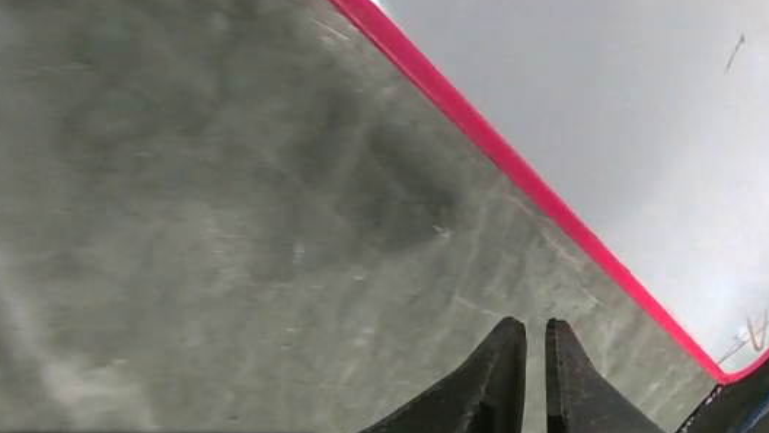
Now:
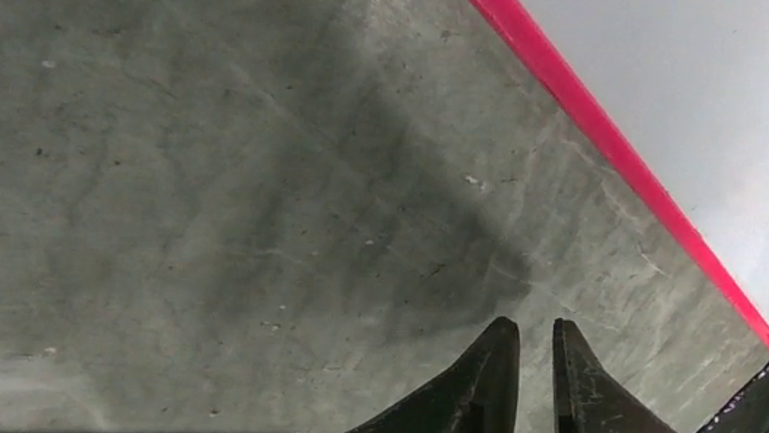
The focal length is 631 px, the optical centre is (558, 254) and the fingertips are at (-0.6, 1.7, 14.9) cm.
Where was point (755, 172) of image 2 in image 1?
[670, 218]
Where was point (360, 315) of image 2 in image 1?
[352, 338]
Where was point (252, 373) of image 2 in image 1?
[265, 386]
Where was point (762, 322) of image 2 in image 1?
[698, 349]
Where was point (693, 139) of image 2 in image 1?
[615, 194]
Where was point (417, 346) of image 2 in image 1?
[396, 365]
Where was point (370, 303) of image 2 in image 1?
[360, 328]
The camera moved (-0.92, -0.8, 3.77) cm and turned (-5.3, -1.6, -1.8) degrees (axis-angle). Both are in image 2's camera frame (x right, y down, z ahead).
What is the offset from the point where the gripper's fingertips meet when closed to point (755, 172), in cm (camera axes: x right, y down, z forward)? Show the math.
Same point in image 1: (670, 218)
Lens distortion: small
Without the rotation = (670, 218) rotated by (5.3, 1.6, 1.8) degrees = (691, 162)
Parallax in x = 691 − 755 = -64 px
Pixels from centre = 691 − 558 = 133 px
Depth = (focal length × move right − pixels from centre × move ahead) ÷ parallax = (631 × (-0.92) − 133 × 3.77) ÷ (-64) = (-580.52 − 501.41) ÷ (-64) = -1081.93 ÷ (-64) = 16.9 cm
Right of the camera = (x − centre x) × depth ÷ focal length = (755 − 558) × 16.9 ÷ 631 = 5.3 cm
Down from the camera = (y − centre y) × depth ÷ focal length = (172 − 254) × 16.9 ÷ 631 = -2.2 cm
Offset = (right, down, depth) − fingertips = (5.3, -2.2, 16.9) − (-0.6, 1.7, 14.9) = (5.9, -3.9, 2.0) cm
Would the fingertips close on that exact spot? no
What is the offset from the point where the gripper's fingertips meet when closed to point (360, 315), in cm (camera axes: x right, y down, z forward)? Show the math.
Same point in image 1: (352, 338)
Lens distortion: small
Without the rotation = (352, 338) rotated by (5.3, 1.6, 1.8) degrees = (371, 273)
Parallax in y = 273 − 315 = -42 px
Pixels from centre = 273 − 254 = 19 px
Depth = (focal length × move down − pixels from centre × move ahead) ÷ parallax = (631 × (-0.8) − 19 × 3.77) ÷ (-42) = (-504.8 − 71.63) ÷ (-42) = -576.43 ÷ (-42) = 13.7 cm
Right of the camera = (x − centre x) × depth ÷ focal length = (360 − 558) × 13.7 ÷ 631 = -4.3 cm
Down from the camera = (y − centre y) × depth ÷ focal length = (315 − 254) × 13.7 ÷ 631 = 1.3 cm
Offset = (right, down, depth) − fingertips = (-4.3, 1.3, 13.7) − (-0.6, 1.7, 14.9) = (-3.7, -0.4, -1.2) cm
Would the fingertips close on that exact spot? maybe
